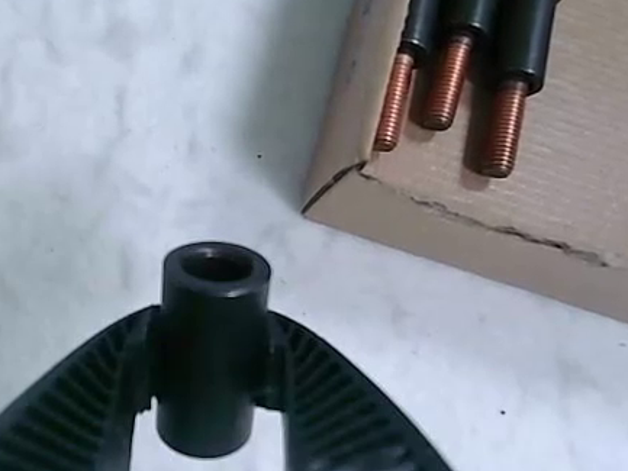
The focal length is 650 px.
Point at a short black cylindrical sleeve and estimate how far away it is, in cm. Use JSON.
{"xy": [212, 392], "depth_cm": 12.1}
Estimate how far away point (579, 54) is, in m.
0.231
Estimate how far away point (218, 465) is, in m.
0.180
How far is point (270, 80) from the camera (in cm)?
21.1
